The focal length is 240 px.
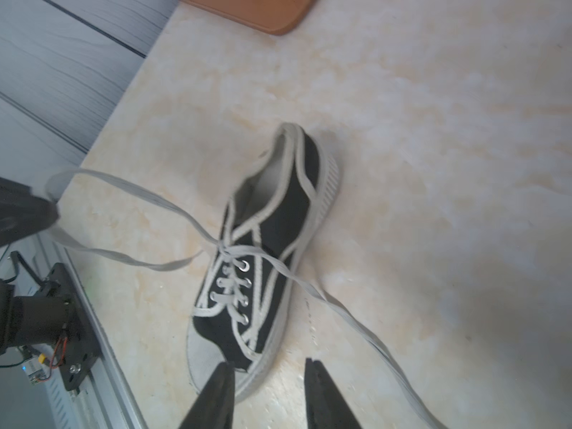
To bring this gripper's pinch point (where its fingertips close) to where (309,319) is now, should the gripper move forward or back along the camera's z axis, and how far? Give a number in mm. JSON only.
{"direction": "forward", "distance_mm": 125}

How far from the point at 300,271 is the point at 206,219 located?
5.44 inches

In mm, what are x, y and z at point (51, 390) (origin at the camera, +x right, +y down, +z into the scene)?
(-343, 238, 313)

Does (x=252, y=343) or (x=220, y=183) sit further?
(x=220, y=183)

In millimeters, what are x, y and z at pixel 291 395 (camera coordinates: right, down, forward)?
(4, 149, 205)

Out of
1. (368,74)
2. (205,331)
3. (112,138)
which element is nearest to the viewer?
(205,331)

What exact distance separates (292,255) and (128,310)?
25.9cm

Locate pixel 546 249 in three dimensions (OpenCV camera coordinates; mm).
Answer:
(177, 23, 175)

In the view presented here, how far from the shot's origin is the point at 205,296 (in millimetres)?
218

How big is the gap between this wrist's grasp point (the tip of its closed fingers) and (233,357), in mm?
126

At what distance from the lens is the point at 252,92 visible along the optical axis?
32.3 centimetres

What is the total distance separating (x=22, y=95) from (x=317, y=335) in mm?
630

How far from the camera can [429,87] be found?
0.779ft

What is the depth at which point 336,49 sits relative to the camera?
0.289 m

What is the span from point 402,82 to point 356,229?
143 mm

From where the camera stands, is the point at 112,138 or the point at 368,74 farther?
the point at 112,138

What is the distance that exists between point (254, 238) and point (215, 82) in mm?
279

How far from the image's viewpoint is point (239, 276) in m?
0.195

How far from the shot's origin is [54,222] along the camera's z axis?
0.130 metres

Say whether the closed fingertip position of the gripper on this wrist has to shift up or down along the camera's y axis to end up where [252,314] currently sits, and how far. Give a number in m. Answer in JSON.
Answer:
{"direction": "down", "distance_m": 0.020}

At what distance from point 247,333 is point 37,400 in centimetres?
40.3

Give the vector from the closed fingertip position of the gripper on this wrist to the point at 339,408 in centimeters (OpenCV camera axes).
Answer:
(2.1, -0.5, -2.6)

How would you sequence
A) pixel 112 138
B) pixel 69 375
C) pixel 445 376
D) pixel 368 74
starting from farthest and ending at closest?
1. pixel 112 138
2. pixel 69 375
3. pixel 368 74
4. pixel 445 376

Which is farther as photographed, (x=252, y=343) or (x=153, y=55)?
(x=153, y=55)

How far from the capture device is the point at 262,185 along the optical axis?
0.192m

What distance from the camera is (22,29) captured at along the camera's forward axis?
0.388 meters

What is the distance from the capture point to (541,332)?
16.4 centimetres
